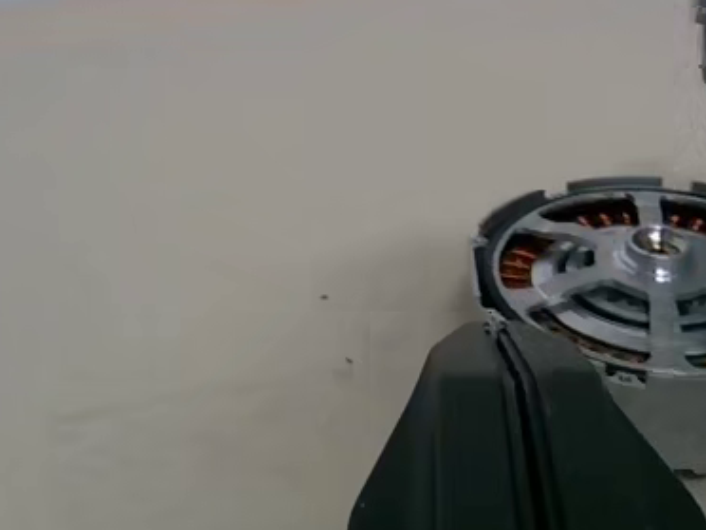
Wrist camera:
| nearer item, the motor housing at (678, 329) vs the spot at pixel (302, 373) | motor housing at (678, 329) |
| estimated depth of the spot at pixel (498, 278) (millimeters) | 190 |
| deeper of the spot at pixel (539, 320) and the spot at pixel (691, 511) | spot at pixel (539, 320) |
